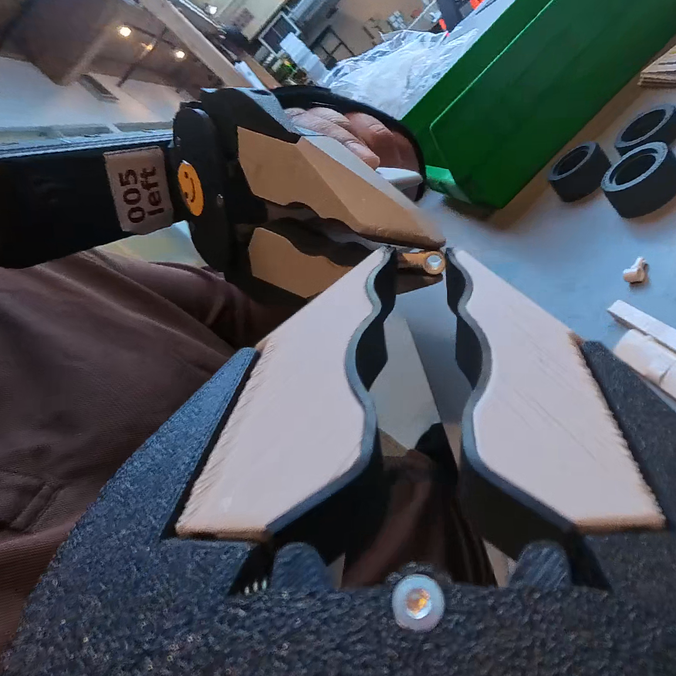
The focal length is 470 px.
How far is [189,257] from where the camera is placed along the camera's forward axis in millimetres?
3929

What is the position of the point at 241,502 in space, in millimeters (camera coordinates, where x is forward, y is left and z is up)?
(72, 12, -22)

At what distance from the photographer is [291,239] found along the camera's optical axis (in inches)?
7.41

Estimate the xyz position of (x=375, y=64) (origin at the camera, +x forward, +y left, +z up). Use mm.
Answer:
(810, -73, 492)

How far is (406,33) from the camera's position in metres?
0.841

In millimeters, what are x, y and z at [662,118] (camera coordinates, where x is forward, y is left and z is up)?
(281, -225, 153)

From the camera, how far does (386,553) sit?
0.287 m

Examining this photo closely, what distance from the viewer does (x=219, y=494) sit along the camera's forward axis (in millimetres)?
73

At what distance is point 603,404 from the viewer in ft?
0.250

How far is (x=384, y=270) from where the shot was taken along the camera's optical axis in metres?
0.122

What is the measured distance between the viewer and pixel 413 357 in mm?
525

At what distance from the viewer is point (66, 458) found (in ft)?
0.926
